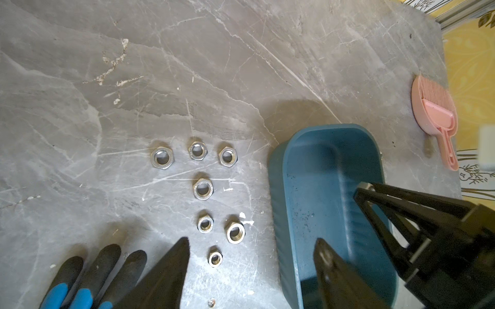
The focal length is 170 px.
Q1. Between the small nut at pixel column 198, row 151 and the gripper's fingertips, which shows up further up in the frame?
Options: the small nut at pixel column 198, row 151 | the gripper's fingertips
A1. the small nut at pixel column 198, row 151

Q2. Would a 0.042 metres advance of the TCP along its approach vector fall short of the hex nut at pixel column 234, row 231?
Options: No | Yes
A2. Yes

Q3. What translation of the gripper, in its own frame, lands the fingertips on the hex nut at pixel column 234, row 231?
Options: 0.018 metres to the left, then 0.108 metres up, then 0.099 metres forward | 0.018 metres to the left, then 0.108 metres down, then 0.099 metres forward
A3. 0.018 metres to the left, then 0.108 metres down, then 0.099 metres forward

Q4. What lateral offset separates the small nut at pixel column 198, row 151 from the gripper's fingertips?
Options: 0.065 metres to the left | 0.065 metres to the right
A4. 0.065 metres to the left

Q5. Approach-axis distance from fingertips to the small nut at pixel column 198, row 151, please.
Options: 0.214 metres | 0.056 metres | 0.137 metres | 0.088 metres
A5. 0.137 metres

